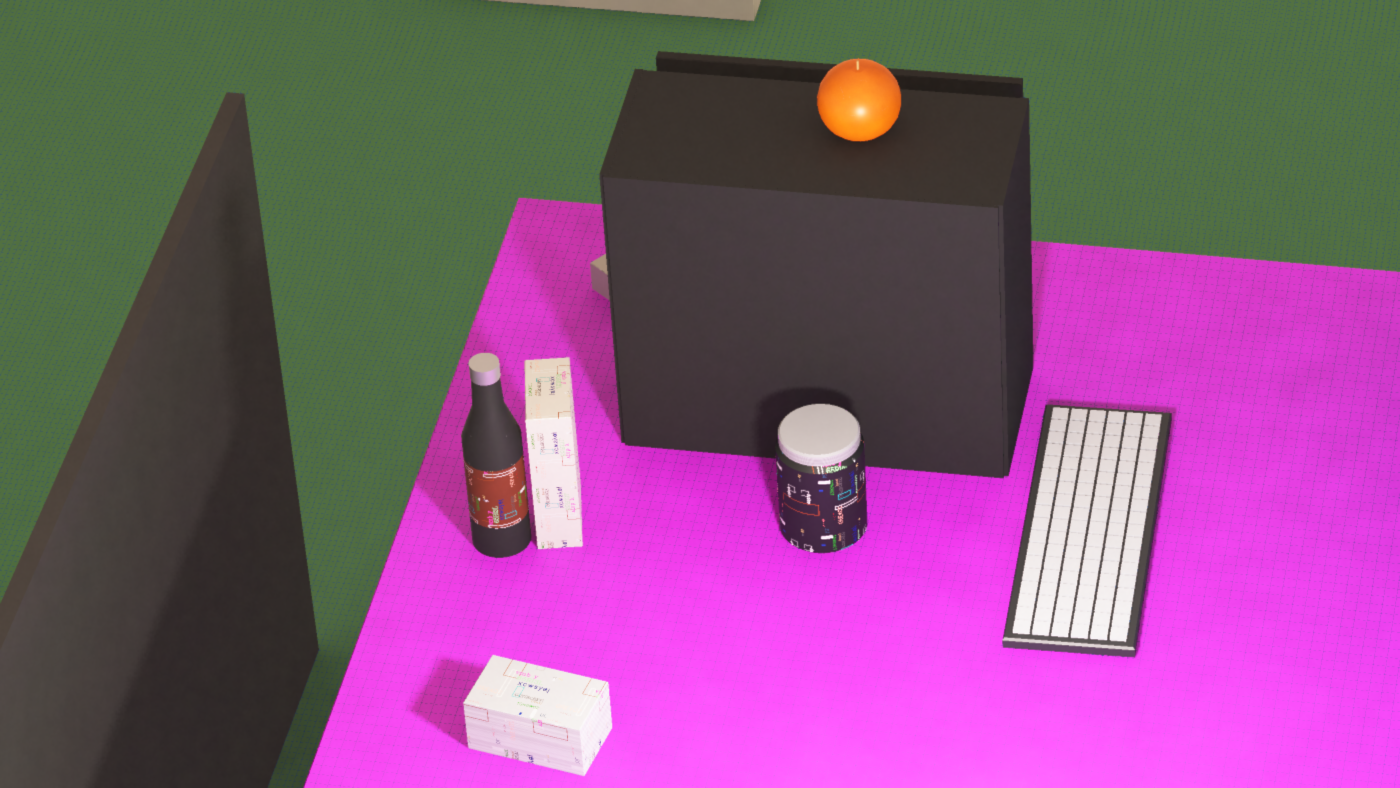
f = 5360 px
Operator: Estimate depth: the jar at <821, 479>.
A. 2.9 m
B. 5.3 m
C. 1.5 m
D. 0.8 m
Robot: B. 5.3 m
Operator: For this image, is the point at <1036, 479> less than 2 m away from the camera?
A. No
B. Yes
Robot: A. No
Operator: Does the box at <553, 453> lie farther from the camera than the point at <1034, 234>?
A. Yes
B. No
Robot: B. No
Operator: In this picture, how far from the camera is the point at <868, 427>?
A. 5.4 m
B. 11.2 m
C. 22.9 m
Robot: A. 5.4 m
